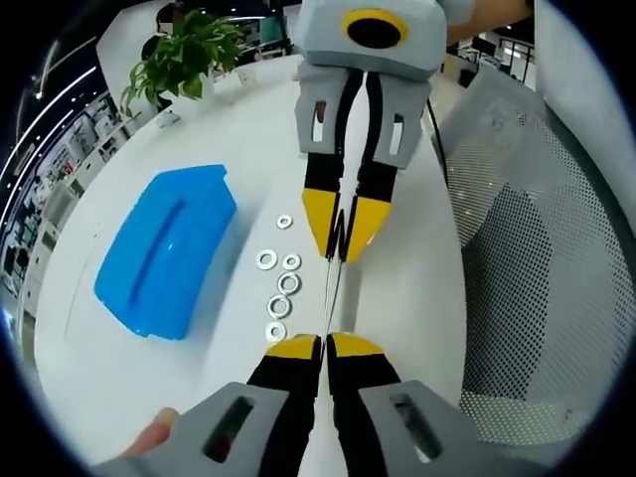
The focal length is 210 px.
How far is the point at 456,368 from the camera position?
0.365 feet

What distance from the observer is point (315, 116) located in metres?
0.11

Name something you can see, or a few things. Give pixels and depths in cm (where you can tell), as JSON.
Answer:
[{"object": "container", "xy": [164, 253]}, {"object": "tweezers", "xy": [330, 292], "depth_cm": 15.8}]

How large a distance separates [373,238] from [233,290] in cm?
13.0

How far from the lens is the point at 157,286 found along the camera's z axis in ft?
0.55

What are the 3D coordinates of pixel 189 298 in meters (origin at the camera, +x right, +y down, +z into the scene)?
(-0.115, 0.051, 0.150)

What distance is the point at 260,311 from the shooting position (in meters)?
0.15

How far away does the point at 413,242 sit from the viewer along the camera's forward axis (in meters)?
0.17

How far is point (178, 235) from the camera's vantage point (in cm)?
20.3

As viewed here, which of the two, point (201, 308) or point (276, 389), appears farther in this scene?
point (201, 308)

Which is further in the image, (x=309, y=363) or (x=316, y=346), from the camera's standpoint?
(x=316, y=346)

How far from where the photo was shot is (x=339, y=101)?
10.5 cm

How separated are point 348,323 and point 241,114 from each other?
0.47 metres

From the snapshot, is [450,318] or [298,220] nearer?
[450,318]

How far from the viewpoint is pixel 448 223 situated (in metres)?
0.18

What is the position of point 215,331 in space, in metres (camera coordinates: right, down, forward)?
(-0.088, 0.075, 0.145)

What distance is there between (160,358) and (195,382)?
4.8cm

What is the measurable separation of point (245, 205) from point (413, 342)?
209mm
